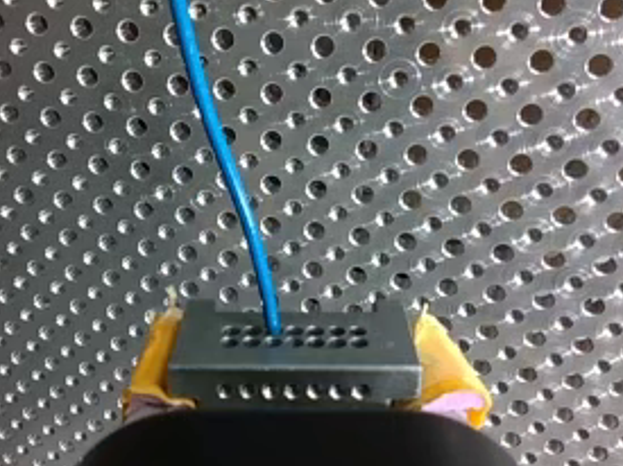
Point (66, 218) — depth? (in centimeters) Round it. 32 centimeters.
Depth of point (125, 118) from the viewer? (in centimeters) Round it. Estimated at 29 centimeters.
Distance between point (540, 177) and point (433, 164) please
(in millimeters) Roughly 41 millimeters in a straight line.
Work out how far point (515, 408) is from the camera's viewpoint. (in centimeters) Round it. Estimated at 33 centimeters.
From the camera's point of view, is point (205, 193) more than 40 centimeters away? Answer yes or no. No
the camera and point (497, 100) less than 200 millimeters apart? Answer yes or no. No
